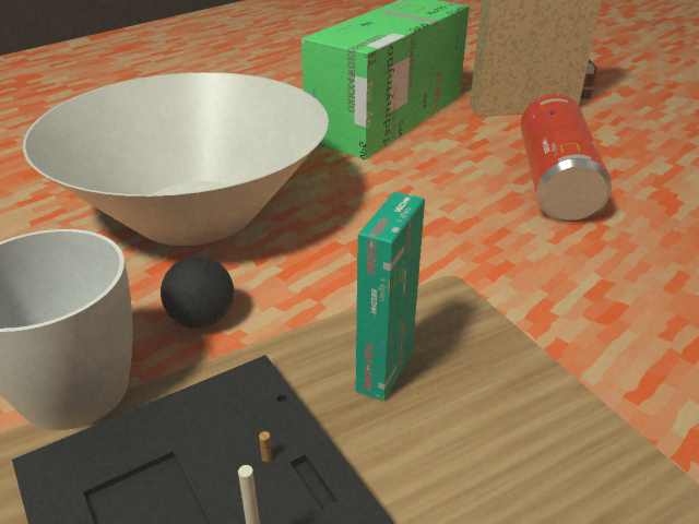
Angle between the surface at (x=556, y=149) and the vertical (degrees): 59°
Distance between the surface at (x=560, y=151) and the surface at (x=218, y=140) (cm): 27.2 centimetres
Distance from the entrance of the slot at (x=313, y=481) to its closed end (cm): 0.5 centimetres
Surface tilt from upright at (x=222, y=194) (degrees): 37°
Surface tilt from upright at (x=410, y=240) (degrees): 0°
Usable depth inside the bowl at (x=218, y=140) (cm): 7.2 centimetres
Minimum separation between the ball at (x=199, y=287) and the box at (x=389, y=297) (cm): 9.0 centimetres
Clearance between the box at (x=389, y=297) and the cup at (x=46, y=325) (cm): 11.1 centimetres
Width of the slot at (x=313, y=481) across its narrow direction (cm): 0.8 centimetres
